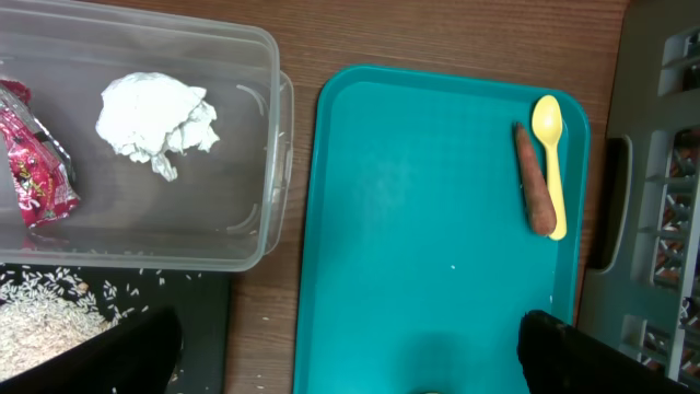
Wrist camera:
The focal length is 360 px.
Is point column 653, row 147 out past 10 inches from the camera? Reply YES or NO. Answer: YES
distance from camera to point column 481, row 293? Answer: 39.5 centimetres
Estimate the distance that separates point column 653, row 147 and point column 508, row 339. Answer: 25.3 centimetres
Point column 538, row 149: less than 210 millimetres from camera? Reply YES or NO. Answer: NO
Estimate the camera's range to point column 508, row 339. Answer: 40.0 centimetres
